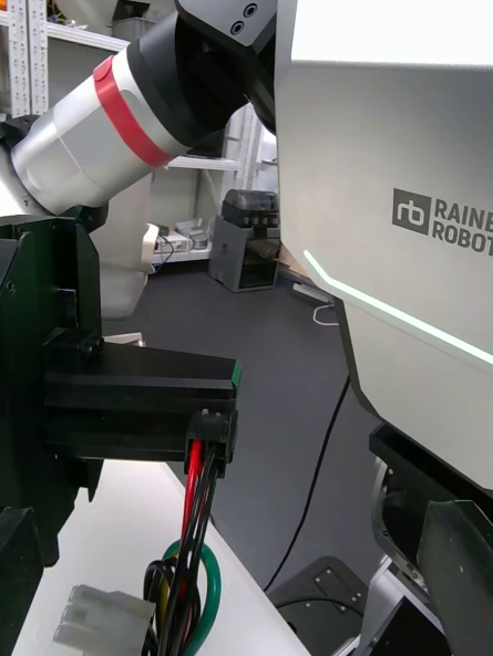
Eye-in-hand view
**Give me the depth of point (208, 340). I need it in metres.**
Roughly 2.592 m from the viewpoint.

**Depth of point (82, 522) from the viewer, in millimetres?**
470 mm.

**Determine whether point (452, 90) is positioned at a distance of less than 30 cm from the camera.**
Yes.

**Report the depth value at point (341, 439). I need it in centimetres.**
The camera is 195.6 cm from point (341, 439).

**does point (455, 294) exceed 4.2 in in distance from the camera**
Yes.

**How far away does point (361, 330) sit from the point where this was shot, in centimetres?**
Somewhere near 25.0 cm.

